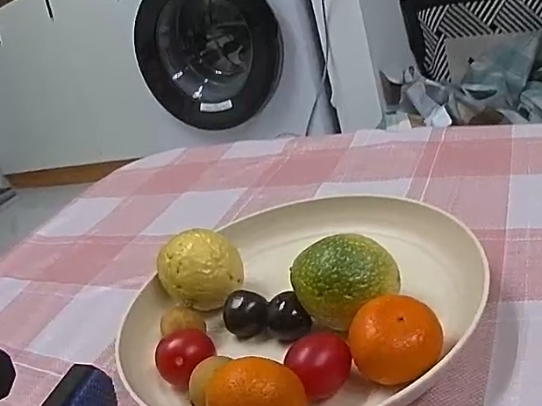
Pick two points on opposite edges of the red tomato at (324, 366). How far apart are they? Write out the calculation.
Physical size ≈ 2.7 cm
Opposite edges: (303, 336), (339, 388)
Apparent size = √((339 - 303)² + (388 - 336)²) = 63 px
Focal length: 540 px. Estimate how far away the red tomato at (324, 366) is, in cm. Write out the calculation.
Depth = focal length · physical size / apparent size = 540 · 2.7 / 63 = 23.1 cm
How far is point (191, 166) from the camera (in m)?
0.551
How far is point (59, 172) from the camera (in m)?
2.032
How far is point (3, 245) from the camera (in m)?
1.695
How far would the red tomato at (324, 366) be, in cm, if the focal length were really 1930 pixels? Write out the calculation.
Depth = focal length · physical size / apparent size = 1930 · 2.7 / 63 = 82.7 cm
